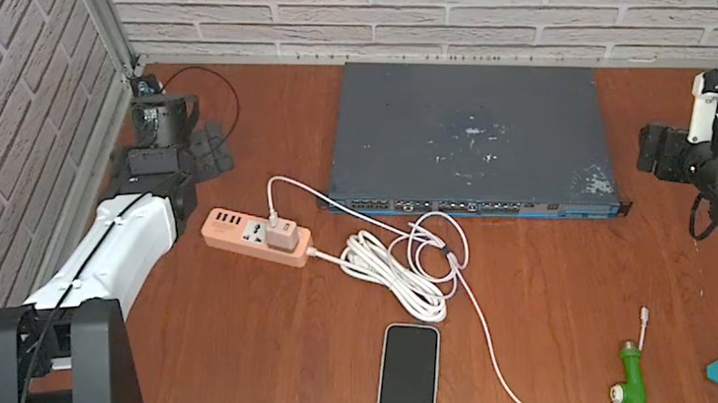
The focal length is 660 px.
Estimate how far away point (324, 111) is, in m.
1.159
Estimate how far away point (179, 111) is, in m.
0.723
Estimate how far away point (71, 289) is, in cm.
48.9
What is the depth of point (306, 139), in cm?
112.3
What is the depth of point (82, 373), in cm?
44.5
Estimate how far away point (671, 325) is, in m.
0.921
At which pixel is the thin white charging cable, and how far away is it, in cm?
(454, 276), 95.1 cm
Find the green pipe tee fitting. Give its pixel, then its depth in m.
(634, 387), 0.847 m
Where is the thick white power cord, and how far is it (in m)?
(364, 254), 0.933 m
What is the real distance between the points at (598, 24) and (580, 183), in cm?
34.7
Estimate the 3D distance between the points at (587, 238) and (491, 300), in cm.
18.4
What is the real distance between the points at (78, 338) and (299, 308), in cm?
50.5
